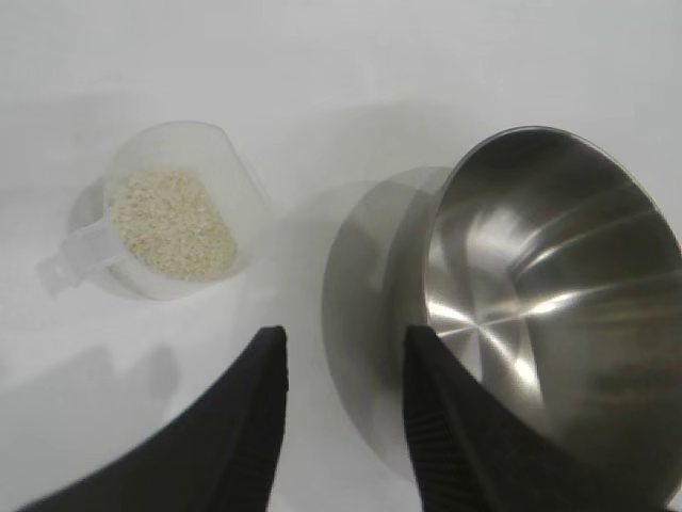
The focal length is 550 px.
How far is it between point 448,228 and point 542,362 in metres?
0.110

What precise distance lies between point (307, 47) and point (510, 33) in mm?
206

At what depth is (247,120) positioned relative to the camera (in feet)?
1.102

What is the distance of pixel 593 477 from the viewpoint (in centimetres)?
6.9

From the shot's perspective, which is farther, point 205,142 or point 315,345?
point 315,345

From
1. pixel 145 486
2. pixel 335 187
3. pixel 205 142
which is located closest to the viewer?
pixel 145 486

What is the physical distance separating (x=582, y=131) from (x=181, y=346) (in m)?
0.388

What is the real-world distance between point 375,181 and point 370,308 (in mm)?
87

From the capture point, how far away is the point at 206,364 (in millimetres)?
288

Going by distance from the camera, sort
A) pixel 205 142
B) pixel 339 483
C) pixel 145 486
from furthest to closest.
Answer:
1. pixel 339 483
2. pixel 205 142
3. pixel 145 486

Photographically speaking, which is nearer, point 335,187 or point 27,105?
point 27,105

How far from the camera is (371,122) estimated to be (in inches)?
15.06

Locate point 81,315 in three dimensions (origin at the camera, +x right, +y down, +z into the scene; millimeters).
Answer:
(-128, 35, 266)

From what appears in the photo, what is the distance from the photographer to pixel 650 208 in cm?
32.1

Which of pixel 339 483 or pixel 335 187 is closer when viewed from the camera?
pixel 339 483

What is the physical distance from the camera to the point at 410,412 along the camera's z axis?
0.385ft

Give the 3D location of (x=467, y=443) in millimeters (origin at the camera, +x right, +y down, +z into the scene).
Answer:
(17, 28, 77)

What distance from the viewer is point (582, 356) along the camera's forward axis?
36.0cm

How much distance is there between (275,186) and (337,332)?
96mm

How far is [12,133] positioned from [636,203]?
1.113 feet

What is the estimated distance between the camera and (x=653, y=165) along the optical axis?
0.527 meters

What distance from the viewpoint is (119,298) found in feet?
0.906

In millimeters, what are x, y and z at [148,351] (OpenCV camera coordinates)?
(-100, 55, 276)
